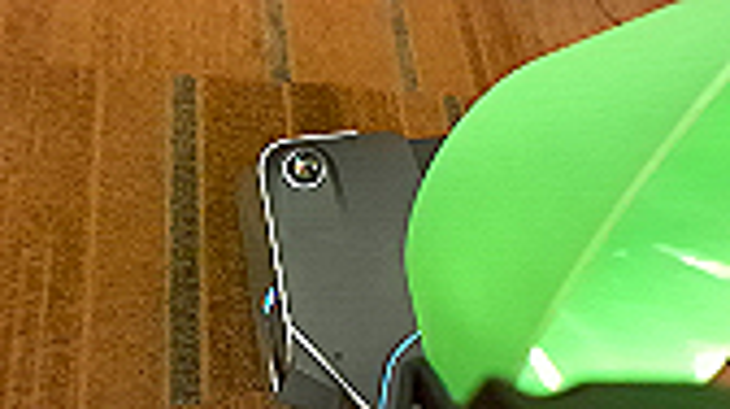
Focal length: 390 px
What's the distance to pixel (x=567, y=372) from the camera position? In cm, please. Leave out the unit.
18.2
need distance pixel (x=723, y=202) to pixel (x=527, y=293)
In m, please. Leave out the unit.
0.134
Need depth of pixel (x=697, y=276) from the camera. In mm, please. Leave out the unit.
180
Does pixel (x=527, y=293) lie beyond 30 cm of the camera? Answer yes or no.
No.
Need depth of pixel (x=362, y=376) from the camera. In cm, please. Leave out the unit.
50.2
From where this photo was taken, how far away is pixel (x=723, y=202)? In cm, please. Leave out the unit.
17.5
